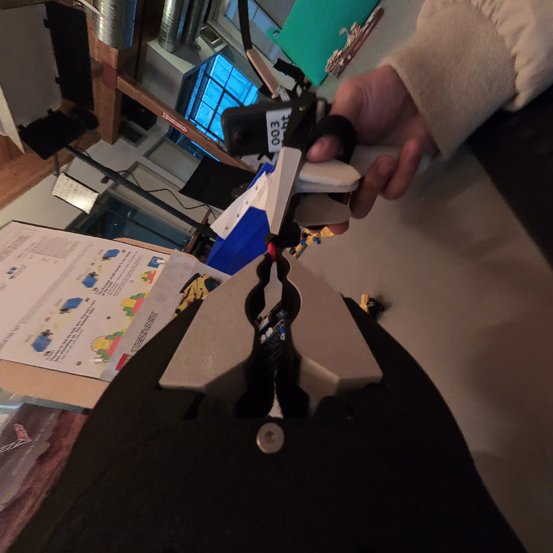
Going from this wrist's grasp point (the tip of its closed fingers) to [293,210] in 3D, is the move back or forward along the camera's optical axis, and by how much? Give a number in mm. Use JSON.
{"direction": "forward", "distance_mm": 30}

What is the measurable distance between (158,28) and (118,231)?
3.689 m

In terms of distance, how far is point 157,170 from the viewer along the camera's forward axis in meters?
4.796

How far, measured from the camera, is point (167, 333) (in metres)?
0.080

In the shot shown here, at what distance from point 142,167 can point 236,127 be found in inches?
220.27

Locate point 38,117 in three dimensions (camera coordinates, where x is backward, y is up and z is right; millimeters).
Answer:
(-618, 423, -634)

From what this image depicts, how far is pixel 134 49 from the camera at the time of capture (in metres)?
3.725

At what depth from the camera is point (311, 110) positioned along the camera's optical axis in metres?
0.170

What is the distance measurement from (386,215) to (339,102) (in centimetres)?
13.9

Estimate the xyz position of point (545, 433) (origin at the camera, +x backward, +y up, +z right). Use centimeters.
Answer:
(-10.8, -7.3, 12.5)

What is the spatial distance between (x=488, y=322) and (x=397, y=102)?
170 millimetres

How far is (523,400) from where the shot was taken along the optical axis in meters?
0.118

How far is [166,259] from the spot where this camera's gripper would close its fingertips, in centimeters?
47.2

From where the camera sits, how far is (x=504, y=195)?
0.166 metres

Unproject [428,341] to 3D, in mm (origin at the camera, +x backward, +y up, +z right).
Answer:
(-170, -48, 111)

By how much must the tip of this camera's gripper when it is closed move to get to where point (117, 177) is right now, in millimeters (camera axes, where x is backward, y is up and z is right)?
(-568, 294, -492)

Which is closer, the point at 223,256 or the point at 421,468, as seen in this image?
the point at 421,468

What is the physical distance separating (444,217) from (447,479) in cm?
22.0

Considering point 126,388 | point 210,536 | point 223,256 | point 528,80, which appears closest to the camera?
point 210,536

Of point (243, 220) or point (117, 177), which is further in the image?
point (117, 177)

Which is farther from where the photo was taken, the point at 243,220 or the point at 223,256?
the point at 223,256

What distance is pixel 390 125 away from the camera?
0.611ft

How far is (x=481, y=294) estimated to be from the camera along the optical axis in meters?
0.155

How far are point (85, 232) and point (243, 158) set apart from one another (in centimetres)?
316.8

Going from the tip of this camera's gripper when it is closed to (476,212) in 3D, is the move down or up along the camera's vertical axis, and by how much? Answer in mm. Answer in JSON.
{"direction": "up", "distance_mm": 36}

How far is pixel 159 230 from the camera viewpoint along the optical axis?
457.8 centimetres

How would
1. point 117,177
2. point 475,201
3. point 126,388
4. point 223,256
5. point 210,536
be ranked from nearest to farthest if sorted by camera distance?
point 210,536, point 126,388, point 475,201, point 223,256, point 117,177
